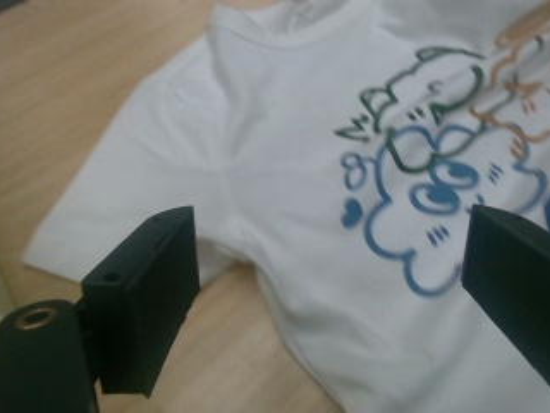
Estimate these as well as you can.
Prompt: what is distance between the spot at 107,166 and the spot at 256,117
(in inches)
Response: Approx. 3.8 in.

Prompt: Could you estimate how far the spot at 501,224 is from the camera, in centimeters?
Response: Approx. 8.4 cm.

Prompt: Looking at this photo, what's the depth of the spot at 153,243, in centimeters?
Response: Approx. 8.0 cm.

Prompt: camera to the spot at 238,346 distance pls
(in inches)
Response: Approx. 6.7 in.

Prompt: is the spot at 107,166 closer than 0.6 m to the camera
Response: Yep.

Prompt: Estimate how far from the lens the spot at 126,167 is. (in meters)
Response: Approx. 0.232 m.

